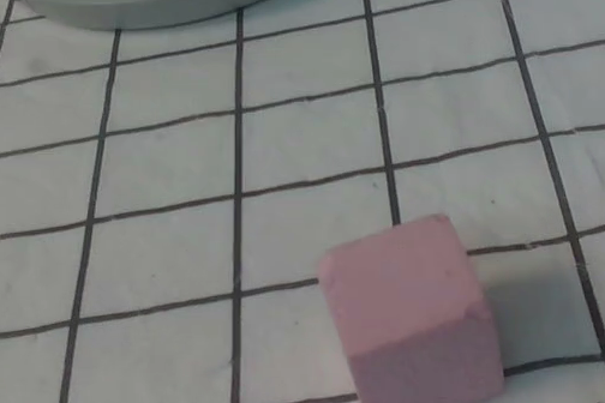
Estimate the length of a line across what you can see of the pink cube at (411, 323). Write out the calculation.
Real size ≈ 3.4 cm
Opposite edges: (343, 347), (486, 299)
Apparent size = √((486 - 343)² + (347 - 299)²) = 151 px
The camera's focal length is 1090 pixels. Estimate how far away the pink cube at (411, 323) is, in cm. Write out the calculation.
Distance from the camera = focal length × real size / apparent size = 1090 × 3.4 / 151 = 24.5 cm
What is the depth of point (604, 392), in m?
0.265
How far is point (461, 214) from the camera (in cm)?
31.4
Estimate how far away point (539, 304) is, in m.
0.287
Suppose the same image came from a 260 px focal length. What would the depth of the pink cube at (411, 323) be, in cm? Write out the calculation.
Distance from the camera = focal length × real size / apparent size = 260 × 3.4 / 151 = 5.9 cm
